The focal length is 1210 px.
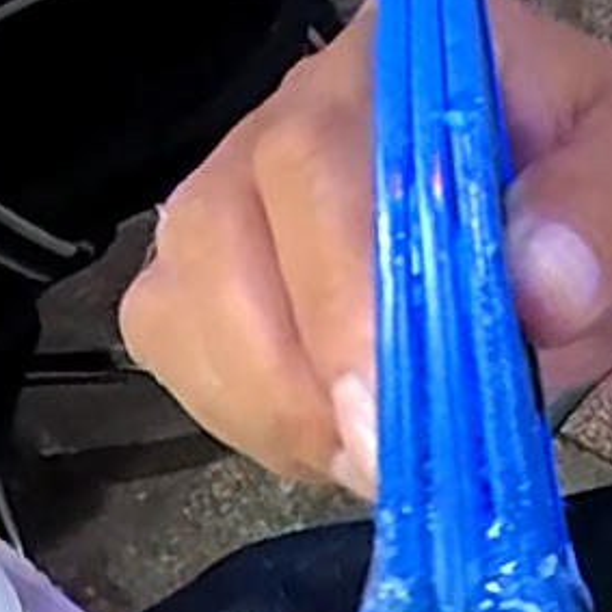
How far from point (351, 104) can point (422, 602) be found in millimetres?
67

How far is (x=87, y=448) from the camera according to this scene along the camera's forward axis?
1298 millimetres

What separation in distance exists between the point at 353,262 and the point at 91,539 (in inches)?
43.91

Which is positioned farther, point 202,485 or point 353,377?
point 202,485

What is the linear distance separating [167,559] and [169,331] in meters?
1.071

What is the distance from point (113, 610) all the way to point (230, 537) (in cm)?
13.9

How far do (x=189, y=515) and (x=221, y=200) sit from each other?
1.100m

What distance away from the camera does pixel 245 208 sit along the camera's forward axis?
0.543ft

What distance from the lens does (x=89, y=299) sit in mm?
1409

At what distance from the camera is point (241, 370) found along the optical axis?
0.530 ft

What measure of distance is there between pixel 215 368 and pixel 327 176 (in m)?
0.030

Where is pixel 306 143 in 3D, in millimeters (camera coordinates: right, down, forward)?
(0, -21, 158)

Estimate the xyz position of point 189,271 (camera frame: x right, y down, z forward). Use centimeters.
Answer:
(-1.6, -0.5, 16.6)

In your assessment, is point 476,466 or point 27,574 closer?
point 476,466

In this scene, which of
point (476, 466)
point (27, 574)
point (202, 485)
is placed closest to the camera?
point (476, 466)

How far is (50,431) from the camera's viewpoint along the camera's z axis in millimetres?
1291

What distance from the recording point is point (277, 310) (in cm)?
16.1

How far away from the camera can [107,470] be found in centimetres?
129.0

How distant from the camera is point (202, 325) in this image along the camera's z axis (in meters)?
0.164

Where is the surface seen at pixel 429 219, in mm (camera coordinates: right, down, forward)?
(15, -10, 143)

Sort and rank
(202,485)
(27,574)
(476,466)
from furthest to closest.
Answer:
(202,485)
(27,574)
(476,466)

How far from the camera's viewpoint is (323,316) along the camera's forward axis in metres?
0.153
